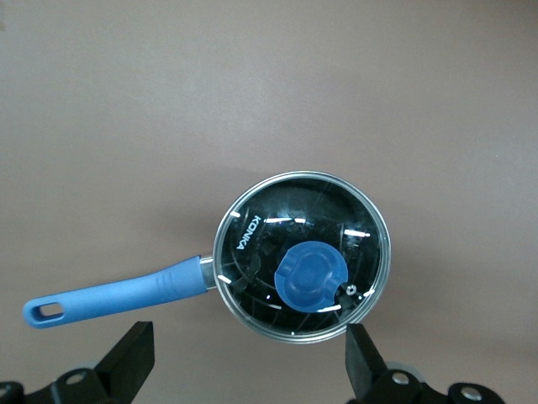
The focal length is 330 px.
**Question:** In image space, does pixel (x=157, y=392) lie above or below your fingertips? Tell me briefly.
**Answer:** Pixel (x=157, y=392) appears below the fingertips in the shot.

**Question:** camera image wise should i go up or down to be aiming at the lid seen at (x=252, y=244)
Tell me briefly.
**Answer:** It's up.

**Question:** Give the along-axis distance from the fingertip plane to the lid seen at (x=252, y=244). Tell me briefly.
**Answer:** Looks like 13.4 centimetres.

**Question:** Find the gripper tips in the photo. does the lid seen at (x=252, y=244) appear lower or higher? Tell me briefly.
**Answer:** The lid seen at (x=252, y=244) is higher in the photo.

